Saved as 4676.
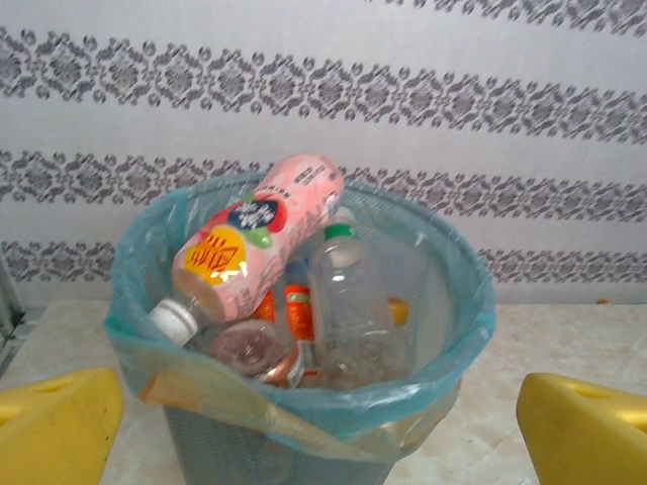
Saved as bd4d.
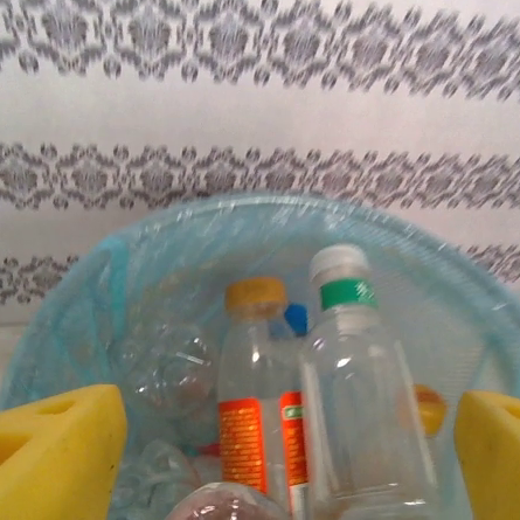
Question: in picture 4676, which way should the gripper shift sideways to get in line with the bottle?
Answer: left

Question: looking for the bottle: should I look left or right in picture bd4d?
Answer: right

